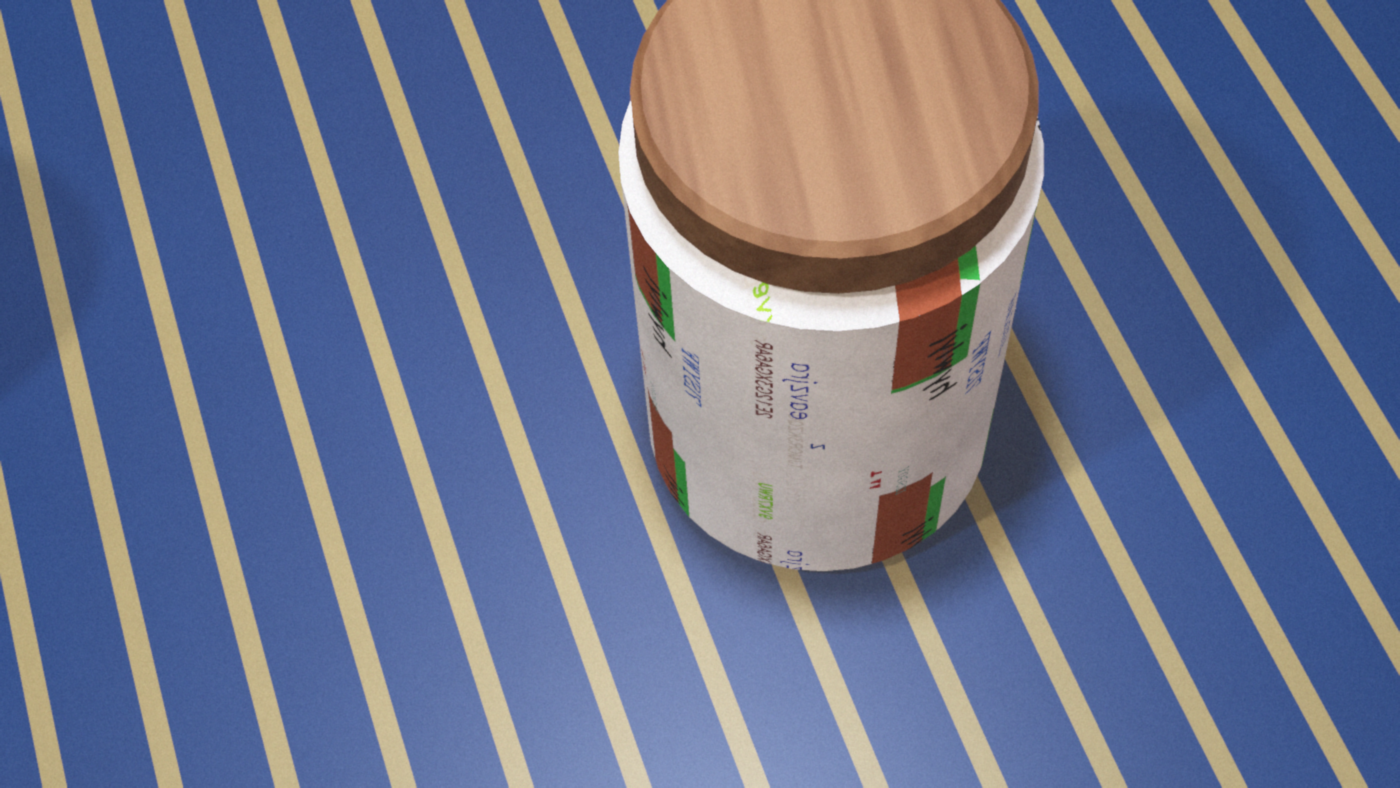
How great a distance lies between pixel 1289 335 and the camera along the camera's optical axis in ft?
1.500

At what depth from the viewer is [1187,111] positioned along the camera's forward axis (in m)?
0.489

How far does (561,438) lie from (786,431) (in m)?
0.093

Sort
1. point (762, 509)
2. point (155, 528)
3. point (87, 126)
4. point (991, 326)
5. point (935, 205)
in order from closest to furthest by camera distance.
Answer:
point (935, 205) < point (991, 326) < point (762, 509) < point (155, 528) < point (87, 126)

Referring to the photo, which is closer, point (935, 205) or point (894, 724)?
point (935, 205)

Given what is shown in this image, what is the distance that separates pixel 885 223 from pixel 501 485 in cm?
15.2

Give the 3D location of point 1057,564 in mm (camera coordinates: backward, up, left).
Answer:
(-431, -38, -79)

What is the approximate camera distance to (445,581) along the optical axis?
1.421 ft

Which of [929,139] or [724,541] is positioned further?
[724,541]

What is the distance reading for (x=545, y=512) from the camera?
441 millimetres

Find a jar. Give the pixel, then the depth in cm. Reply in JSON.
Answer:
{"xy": [827, 261], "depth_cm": 32.3}

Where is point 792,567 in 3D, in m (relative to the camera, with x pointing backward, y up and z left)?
(-0.425, -0.038, -0.020)

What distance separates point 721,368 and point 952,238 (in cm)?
5.5

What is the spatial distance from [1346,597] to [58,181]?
1.061ft

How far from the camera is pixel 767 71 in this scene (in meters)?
0.338

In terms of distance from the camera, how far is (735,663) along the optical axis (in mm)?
422

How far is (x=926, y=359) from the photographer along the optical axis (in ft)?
1.156

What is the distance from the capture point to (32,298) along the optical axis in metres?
0.473
